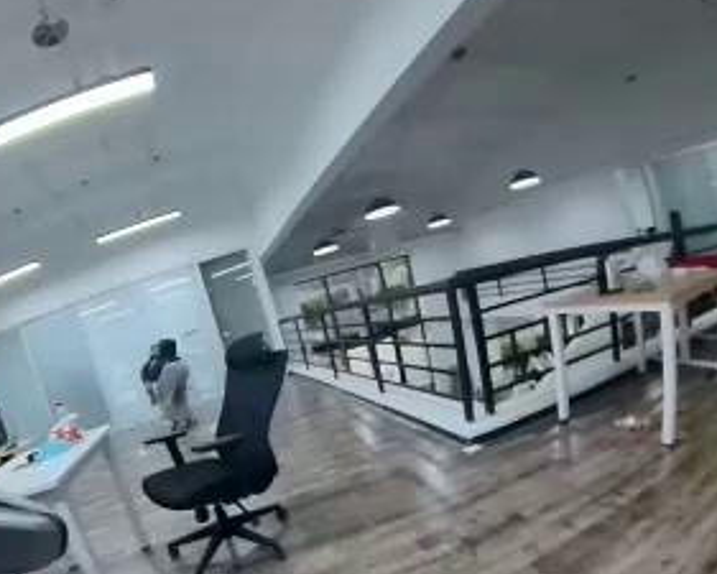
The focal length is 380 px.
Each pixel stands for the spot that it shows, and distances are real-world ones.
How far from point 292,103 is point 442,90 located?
1794 millimetres

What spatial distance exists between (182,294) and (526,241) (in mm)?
4815

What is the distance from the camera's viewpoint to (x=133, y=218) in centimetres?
444.2

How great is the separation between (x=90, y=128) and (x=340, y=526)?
3.52m

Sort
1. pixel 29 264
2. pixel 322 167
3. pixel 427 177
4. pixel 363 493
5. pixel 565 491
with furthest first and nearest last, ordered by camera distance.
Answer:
1. pixel 427 177
2. pixel 29 264
3. pixel 322 167
4. pixel 363 493
5. pixel 565 491

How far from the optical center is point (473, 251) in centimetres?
584.5

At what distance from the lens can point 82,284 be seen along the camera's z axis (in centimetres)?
409.7

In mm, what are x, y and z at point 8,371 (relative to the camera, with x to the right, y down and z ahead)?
(-4364, 792, 3526)

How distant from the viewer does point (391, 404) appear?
3399 mm

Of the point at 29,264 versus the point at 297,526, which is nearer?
the point at 297,526

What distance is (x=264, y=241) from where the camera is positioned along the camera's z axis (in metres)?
4.84

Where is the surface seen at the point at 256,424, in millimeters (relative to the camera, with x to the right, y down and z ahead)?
(-449, 624, 1665)

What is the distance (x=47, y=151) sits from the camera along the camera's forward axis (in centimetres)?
270.0

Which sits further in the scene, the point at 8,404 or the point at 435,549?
the point at 8,404

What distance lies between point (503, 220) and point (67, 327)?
615.4 centimetres

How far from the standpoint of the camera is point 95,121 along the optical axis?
8.977 feet

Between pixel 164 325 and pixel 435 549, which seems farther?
pixel 164 325

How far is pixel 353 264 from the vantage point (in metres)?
5.35

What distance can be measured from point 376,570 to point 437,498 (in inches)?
23.82

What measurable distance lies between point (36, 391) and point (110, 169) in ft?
9.61

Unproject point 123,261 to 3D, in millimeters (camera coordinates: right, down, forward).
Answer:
(-2824, -473, 4323)

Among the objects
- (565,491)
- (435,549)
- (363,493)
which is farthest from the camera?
(363,493)

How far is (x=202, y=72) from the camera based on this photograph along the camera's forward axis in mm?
2868
